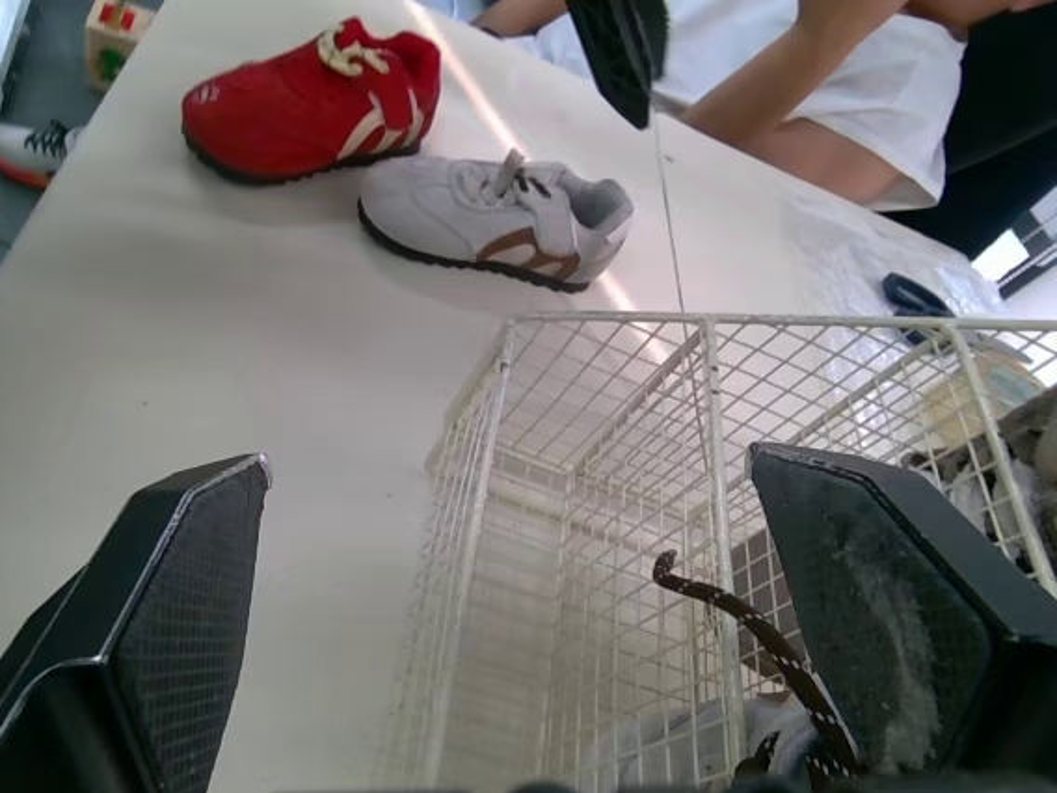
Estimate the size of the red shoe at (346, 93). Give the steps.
Actual size ≈ 15.4 cm
Opposite edges: (183, 127), (440, 74)
Size in the image = √((440 - 183)² + (127 - 74)²) = 262 px
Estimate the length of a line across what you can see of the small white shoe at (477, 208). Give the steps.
Actual size ≈ 15.6 cm
Opposite edges: (364, 185), (624, 239)
Size in the image = √((624 - 364)² + (239 - 185)²) = 266 px
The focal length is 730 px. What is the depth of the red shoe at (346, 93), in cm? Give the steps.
Distance from the camera = focal length × actual size / size in the image = 730 × 15.4 / 262 = 42.9 cm
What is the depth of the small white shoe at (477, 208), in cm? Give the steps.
Distance from the camera = focal length × actual size / size in the image = 730 × 15.6 / 266 = 42.8 cm
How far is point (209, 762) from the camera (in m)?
0.08
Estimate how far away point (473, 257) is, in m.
0.42
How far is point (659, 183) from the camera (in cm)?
58.2
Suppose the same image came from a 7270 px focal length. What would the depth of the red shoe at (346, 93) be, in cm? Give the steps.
Distance from the camera = focal length × actual size / size in the image = 7270 × 15.4 / 262 = 427.3 cm
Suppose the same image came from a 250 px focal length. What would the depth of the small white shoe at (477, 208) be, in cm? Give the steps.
Distance from the camera = focal length × actual size / size in the image = 250 × 15.6 / 266 = 14.7 cm
